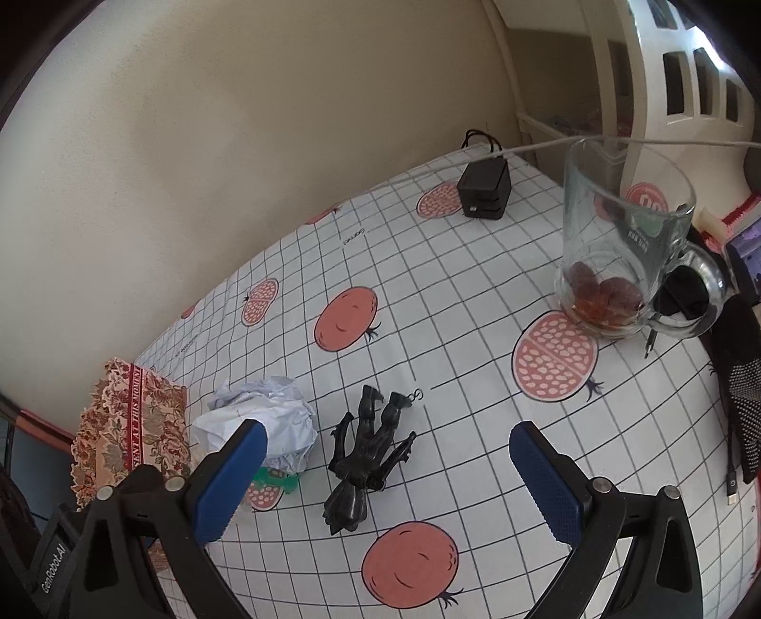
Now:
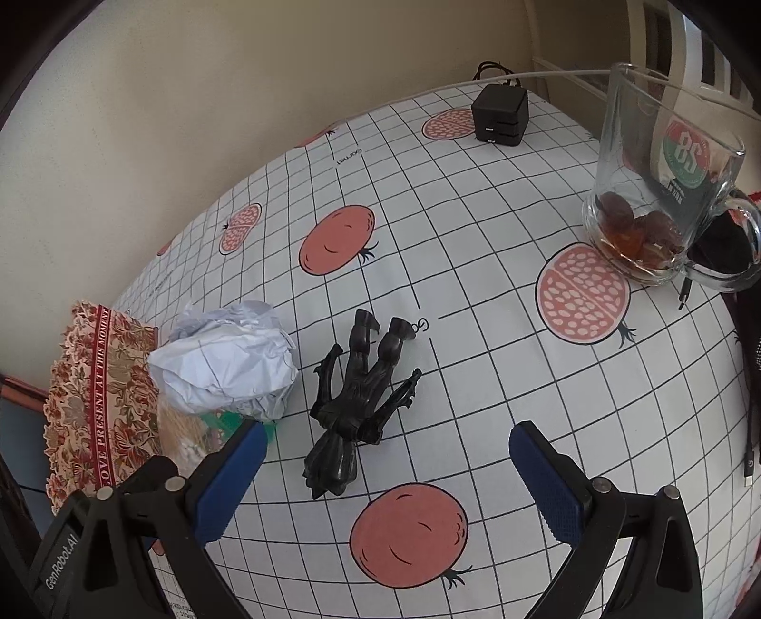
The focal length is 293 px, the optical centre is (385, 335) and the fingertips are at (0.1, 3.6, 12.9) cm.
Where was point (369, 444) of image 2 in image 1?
[376, 491]
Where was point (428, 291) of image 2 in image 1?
[422, 365]
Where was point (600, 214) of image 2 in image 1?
[567, 285]
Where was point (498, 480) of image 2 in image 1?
[482, 517]
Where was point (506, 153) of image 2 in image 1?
[490, 228]
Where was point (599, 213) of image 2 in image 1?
[566, 284]
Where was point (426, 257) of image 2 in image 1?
[421, 335]
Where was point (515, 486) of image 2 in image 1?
[496, 522]
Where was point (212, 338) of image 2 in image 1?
[248, 409]
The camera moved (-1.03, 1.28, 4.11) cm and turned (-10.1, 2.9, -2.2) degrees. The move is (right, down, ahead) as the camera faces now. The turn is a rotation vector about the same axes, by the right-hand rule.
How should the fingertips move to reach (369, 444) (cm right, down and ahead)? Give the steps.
Match in image 1: (376, 491)
Lens distortion: too large to triangulate
Estimated depth ≈ 14.4 cm
Right of the camera ≈ -0.8 cm
Down from the camera ≈ 5.6 cm
Offset = (right, down, depth) - fingertips = (-0.8, 5.6, 14.4) - (0.1, 3.6, 12.9) = (-0.9, 2.0, 1.5) cm
Between the fingers? no
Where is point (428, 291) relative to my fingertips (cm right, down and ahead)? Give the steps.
Match in image 1: (422, 365)
Lens distortion: too large to triangulate
Estimated depth ≈ 18.3 cm
Right of the camera = (x - centre x) * depth / focal length = (428 - 385) * 18.3 / 293 = 2.7 cm
Down from the camera = (y - centre y) * depth / focal length = (291 - 335) * 18.3 / 293 = -2.7 cm
Offset = (right, down, depth) - fingertips = (2.7, -2.7, 18.3) - (0.1, 3.6, 12.9) = (2.6, -6.3, 5.4) cm
Between the fingers? no
